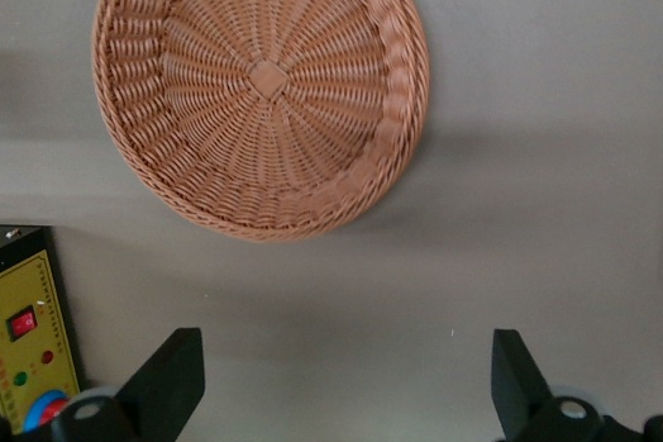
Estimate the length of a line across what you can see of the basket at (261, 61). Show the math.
Real size ≈ 29.1 cm
Opposite edges: (92, 64), (427, 64)
Size in the image = 427 - 92 = 335 px
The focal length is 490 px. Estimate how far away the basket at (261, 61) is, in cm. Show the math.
Depth = focal length * real size / size in the image = 490 * 29.1 / 335 = 42.6 cm
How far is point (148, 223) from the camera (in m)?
0.529
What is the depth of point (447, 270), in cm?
50.4
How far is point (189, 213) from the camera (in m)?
0.456
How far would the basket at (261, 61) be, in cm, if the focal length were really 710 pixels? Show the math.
Depth = focal length * real size / size in the image = 710 * 29.1 / 335 = 61.7 cm
